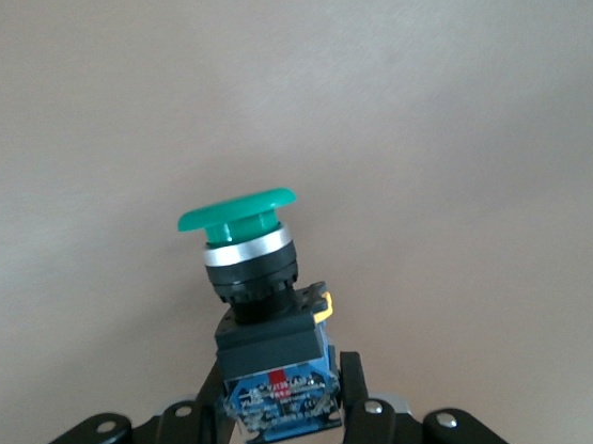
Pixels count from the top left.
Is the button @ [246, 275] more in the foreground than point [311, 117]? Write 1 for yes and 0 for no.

1

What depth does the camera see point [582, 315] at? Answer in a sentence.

The camera is 31.4 centimeters from point [582, 315].

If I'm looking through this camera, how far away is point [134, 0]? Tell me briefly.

Close to 26.7 centimeters.

